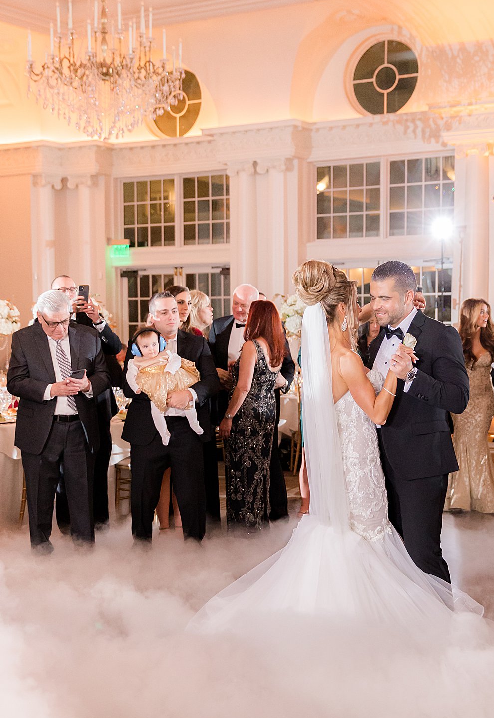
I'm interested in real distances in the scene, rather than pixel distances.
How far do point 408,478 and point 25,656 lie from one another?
188 cm

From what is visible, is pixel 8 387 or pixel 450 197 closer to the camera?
pixel 8 387

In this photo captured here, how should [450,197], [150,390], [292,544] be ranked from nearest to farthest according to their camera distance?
[292,544] → [150,390] → [450,197]

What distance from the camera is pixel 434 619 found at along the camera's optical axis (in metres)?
3.86

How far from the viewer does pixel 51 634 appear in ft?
13.9

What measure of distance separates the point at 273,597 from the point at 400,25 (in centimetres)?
1045

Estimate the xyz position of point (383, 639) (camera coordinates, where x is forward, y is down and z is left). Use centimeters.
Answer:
(376, 117, -57)

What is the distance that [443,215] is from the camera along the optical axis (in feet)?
42.2

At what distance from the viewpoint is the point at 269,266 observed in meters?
13.4

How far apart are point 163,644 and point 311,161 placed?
10514 mm

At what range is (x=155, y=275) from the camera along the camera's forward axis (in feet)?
50.0

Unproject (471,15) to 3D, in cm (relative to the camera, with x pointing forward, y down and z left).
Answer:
(1189, -444, -290)

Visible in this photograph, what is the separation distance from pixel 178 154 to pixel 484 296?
5.45 metres

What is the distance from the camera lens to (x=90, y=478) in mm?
5468

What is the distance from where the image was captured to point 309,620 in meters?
3.83

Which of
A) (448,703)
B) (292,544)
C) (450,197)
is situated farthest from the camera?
(450,197)

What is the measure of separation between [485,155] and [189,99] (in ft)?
16.5

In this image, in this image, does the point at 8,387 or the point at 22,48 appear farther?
the point at 22,48

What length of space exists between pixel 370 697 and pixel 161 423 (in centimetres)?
228

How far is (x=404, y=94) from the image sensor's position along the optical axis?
13.0m

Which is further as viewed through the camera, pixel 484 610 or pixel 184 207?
pixel 184 207

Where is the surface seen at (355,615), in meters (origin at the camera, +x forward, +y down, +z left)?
(3.79, 1.08, -0.46)

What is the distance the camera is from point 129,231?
15.4 metres
